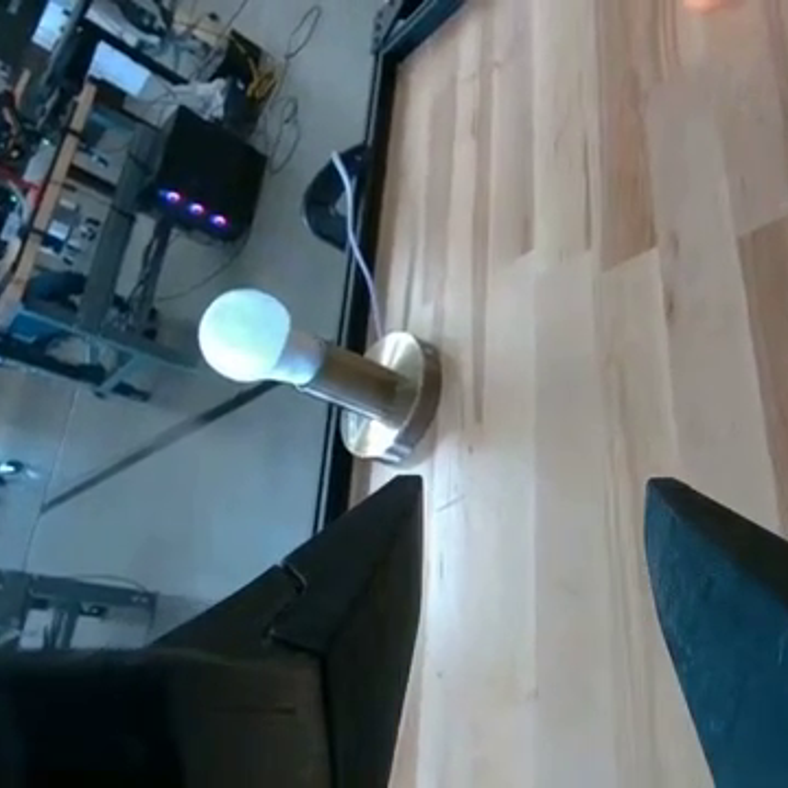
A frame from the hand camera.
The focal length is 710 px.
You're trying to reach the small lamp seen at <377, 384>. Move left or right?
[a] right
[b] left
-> [b]
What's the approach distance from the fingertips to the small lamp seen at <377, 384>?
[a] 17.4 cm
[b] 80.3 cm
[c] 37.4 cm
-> [c]
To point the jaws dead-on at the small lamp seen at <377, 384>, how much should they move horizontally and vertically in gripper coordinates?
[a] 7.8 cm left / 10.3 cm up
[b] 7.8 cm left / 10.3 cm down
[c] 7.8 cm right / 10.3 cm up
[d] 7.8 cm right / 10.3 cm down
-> [b]
